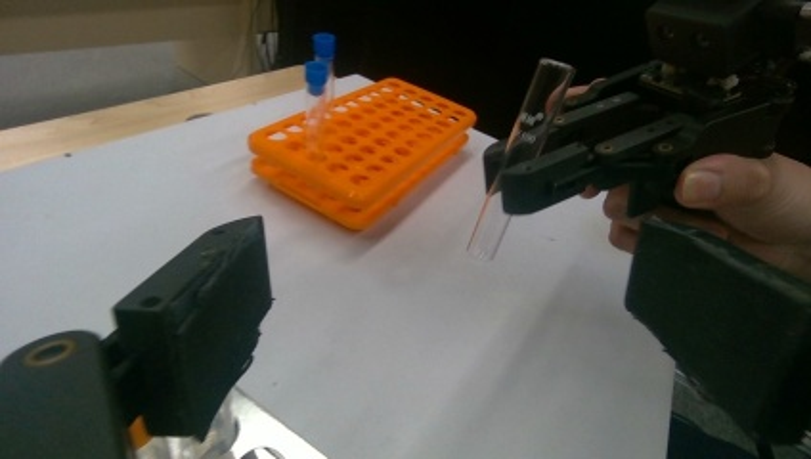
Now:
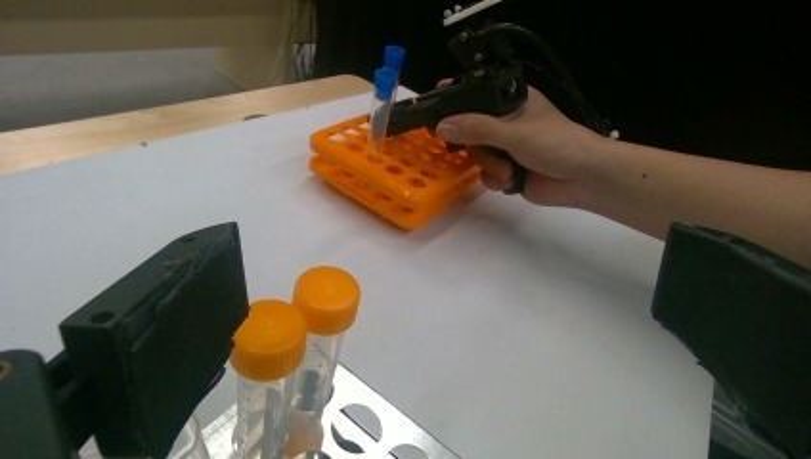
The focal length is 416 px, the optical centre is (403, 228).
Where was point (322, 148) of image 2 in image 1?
[261, 149]
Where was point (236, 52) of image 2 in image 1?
[196, 45]
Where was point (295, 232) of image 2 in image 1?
hidden
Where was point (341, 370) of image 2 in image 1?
[251, 402]
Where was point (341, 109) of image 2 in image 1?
[291, 104]
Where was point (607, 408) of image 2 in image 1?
[561, 404]
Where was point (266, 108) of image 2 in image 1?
[213, 105]
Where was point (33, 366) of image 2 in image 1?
on the gripper
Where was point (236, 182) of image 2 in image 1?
[172, 190]
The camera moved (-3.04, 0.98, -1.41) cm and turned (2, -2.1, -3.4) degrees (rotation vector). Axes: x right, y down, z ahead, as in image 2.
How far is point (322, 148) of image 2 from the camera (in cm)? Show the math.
In image 1: (261, 149)
Lens distortion: small
Without the rotation = (261, 149) rotated by (-2, 2.1, 3.4) degrees = (283, 157)
Parallax in x = 283 - 322 = -39 px
Pixels from centre = 283 - 403 = -120 px
Depth = (focal length · move right - pixels from centre · move ahead) / parallax = (416 · (-3.04) - (-120) · (-1.41)) / (-39) = (-1264.64 - 169.2) / (-39) = -1433.84 / (-39) = 36.8 cm
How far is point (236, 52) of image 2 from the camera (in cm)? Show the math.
In image 1: (196, 45)
Lens distortion: small
Without the rotation = (196, 45) rotated by (-2, 2.1, 3.4) degrees = (228, 54)
Parallax in x = 228 - 236 = -8 px, too small to triangulate
Estimated depth ≈ 193.2 cm
